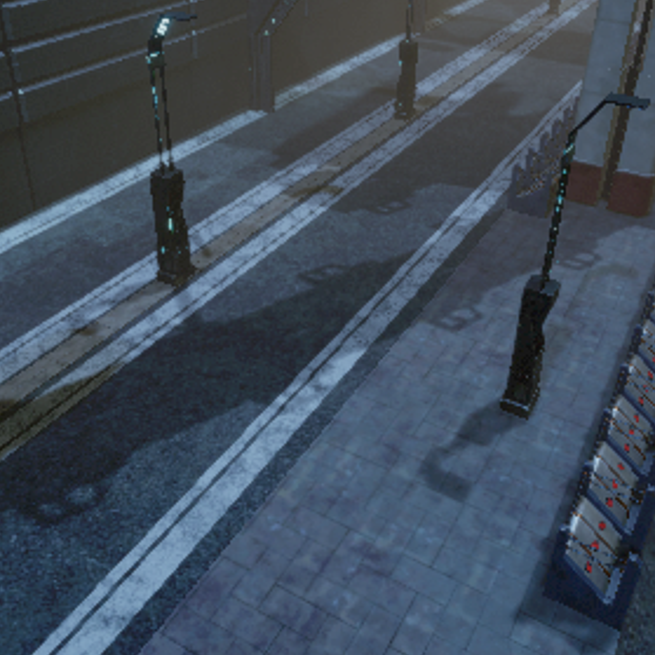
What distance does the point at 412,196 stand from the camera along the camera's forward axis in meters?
19.4

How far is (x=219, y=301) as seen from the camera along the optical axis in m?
15.5

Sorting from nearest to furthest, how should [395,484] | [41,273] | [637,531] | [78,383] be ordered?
[637,531] < [395,484] < [78,383] < [41,273]

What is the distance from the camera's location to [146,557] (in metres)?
10.7

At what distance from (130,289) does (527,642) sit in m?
10.1

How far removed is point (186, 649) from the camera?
9.71 m

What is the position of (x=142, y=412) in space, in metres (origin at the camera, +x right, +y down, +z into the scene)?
(-3.06, 1.32, 12.93)

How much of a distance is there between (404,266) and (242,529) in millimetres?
7552

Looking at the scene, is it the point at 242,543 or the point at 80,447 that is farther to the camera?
the point at 80,447

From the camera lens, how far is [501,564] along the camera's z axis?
34.9 feet

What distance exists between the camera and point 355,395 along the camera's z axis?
13287 millimetres

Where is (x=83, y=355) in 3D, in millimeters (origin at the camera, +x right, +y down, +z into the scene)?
(-4432, 426, 14094)

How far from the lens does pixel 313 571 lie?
34.6 ft

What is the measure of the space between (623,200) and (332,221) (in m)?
7.38

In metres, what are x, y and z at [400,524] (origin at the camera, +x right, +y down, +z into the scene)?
(1.07, 2.74, 11.15)

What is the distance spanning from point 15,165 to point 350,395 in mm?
9992

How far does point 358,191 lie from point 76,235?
710 cm

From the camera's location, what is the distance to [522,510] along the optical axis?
11.4m

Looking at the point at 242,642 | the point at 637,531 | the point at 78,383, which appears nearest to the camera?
the point at 242,642

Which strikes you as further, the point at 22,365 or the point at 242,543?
the point at 22,365

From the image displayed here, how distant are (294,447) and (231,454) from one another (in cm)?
100

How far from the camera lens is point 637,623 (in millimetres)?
10394

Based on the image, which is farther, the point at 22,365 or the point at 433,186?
the point at 433,186
